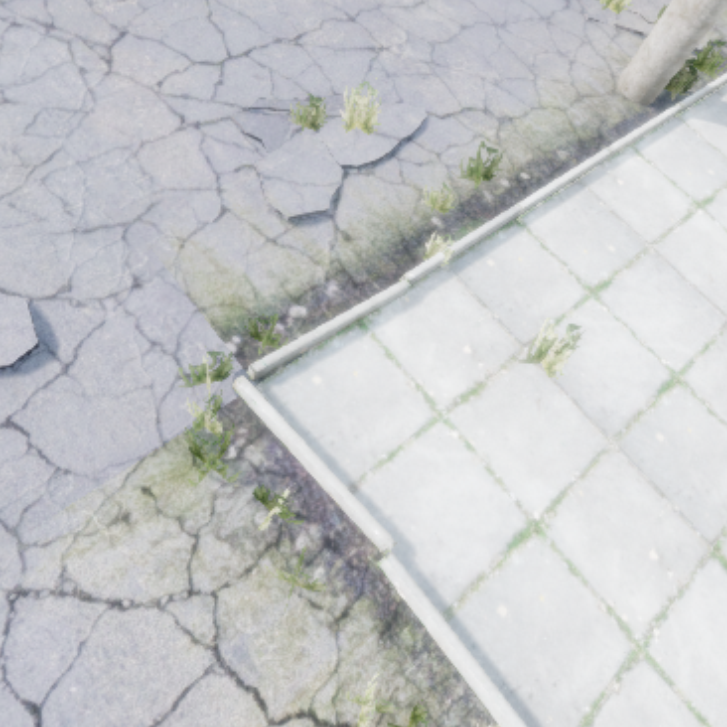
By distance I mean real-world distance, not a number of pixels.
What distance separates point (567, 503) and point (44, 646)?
11.5ft

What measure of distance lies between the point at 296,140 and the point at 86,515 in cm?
364

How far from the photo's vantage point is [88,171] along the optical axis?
5132 millimetres

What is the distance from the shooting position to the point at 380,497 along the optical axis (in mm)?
4534

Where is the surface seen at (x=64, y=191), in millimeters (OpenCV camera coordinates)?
(-2403, -1402, 5007)

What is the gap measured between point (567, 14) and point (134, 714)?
27.7 feet

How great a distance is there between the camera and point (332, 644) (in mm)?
4091

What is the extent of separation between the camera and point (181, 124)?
5560 millimetres

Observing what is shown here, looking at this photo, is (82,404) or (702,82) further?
(702,82)

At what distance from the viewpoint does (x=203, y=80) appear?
585 cm

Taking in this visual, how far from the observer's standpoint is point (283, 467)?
14.7 feet

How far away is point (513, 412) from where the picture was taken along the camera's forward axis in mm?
5045

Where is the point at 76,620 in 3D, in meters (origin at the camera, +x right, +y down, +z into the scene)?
(-1.64, 1.45, 3.85)

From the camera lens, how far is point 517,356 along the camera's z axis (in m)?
5.28

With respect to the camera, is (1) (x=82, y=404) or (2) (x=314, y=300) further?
(2) (x=314, y=300)

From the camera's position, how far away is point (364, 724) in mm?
3783

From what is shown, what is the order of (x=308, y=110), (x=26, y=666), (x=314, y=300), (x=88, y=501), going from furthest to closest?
(x=308, y=110) > (x=314, y=300) > (x=88, y=501) > (x=26, y=666)

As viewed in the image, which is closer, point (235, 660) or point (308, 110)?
point (235, 660)

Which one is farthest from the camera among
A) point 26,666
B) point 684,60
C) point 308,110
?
point 684,60

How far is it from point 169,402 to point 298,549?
1.33 m

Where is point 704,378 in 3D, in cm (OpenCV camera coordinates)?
(299, 10, 561)

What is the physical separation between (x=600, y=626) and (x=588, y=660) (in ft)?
0.77

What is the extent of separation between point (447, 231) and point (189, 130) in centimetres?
251
